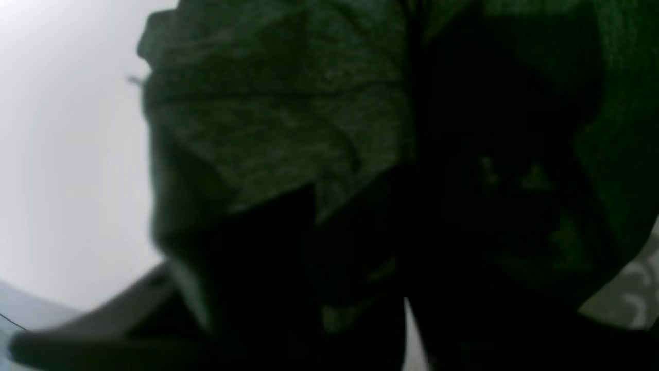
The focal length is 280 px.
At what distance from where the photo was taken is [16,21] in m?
0.134

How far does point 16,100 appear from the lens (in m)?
0.161

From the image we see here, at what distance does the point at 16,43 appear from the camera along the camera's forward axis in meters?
0.141

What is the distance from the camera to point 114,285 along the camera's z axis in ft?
0.834

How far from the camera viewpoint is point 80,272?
256mm

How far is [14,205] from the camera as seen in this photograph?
0.730ft
